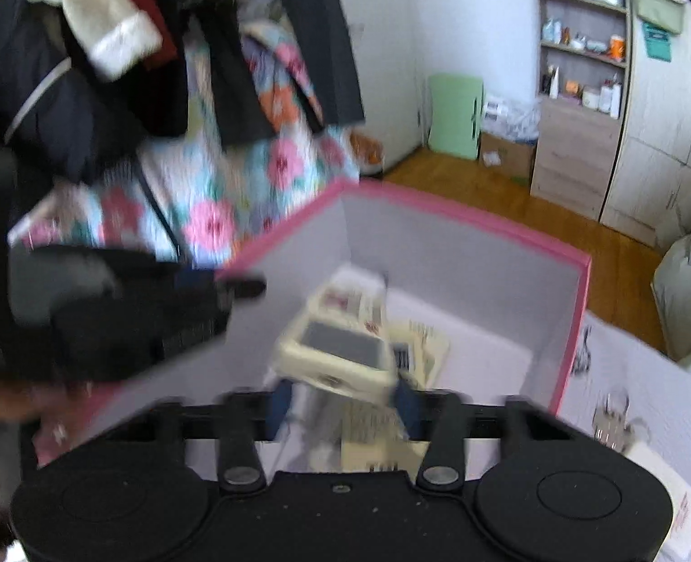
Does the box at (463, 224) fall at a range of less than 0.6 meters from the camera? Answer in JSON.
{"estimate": true}
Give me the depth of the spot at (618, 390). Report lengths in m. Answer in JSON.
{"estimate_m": 0.21}
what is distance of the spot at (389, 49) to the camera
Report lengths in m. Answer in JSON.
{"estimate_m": 1.65}
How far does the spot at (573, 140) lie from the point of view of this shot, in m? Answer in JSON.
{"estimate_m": 1.37}
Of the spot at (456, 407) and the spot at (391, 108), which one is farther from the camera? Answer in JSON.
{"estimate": "spot at (391, 108)"}
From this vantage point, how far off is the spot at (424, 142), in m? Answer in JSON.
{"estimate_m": 2.33}
